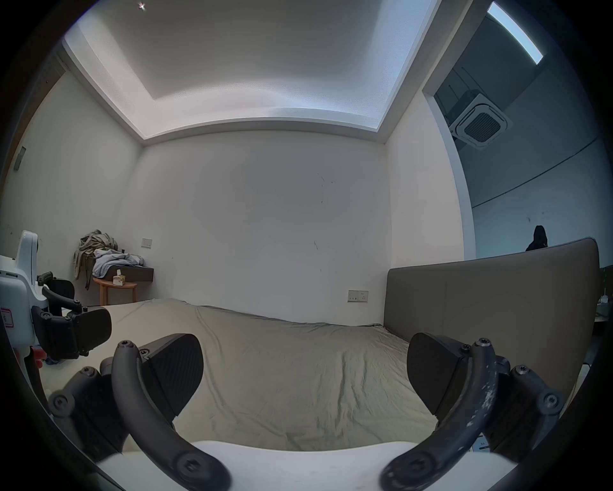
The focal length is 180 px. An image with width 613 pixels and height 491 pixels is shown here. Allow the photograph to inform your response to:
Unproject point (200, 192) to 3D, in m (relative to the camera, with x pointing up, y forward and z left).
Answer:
(0.537, 1.573, 1.066)

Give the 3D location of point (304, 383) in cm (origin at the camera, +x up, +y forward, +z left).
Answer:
(-50.2, 54.0, 0.7)

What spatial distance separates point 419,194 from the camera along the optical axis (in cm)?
111.0

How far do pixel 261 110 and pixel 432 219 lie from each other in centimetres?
200.6

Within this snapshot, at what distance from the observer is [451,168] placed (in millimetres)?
755

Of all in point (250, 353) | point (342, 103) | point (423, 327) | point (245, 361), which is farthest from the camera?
point (342, 103)

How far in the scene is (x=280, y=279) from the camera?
57.97 inches

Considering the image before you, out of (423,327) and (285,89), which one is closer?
(423,327)

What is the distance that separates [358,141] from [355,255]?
4.076 feet

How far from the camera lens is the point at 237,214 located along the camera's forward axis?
154.7cm

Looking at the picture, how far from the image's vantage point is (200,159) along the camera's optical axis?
5.357 feet

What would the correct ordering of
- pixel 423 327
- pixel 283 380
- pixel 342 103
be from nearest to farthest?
pixel 283 380, pixel 423 327, pixel 342 103

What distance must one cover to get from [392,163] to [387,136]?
1.153 feet

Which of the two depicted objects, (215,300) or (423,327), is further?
(215,300)

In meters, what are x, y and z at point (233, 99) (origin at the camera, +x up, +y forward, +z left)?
(1.635, 1.483, 0.814)

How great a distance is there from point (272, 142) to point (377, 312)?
6.340 ft

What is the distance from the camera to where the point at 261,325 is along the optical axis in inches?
46.36

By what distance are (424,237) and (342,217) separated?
0.724 metres

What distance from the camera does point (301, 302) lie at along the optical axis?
4.750ft

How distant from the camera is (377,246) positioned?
5.025ft

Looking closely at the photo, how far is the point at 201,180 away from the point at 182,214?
15.64 inches

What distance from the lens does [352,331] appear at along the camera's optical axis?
1.237 meters

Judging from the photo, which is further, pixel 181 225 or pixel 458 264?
pixel 181 225
